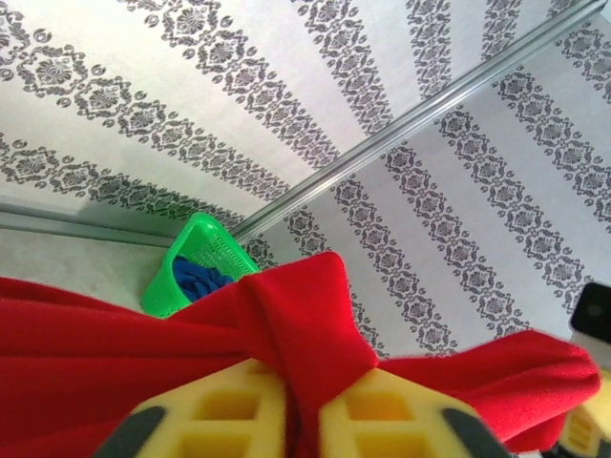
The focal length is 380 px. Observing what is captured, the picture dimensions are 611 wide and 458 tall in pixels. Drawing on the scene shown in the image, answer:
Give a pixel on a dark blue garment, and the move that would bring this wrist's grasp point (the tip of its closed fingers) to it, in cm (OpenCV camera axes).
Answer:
(195, 277), offset (-18.4, 4.5, 56.9)

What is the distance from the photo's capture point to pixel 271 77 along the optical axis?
0.529 meters

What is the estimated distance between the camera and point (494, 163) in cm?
75.8

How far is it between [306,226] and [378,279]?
0.207 m

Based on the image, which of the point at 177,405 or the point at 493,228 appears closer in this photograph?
the point at 177,405

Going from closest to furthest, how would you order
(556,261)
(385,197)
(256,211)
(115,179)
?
(115,179), (556,261), (385,197), (256,211)

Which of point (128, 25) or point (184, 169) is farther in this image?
point (184, 169)

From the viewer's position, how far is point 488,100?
774 mm

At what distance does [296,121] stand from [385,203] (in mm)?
295

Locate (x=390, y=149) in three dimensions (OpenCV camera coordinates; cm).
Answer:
(20.5, -18.5, 83.9)

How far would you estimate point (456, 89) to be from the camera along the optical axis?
779 millimetres

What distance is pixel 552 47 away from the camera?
741 millimetres

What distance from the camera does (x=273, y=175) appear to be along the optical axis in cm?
78.6

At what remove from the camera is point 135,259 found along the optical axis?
63.9 centimetres

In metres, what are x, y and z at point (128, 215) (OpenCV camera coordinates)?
(-0.299, -0.030, 0.655)

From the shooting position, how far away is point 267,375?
0.076 m

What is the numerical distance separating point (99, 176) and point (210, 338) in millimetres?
519

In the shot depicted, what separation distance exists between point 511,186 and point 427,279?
0.813 ft
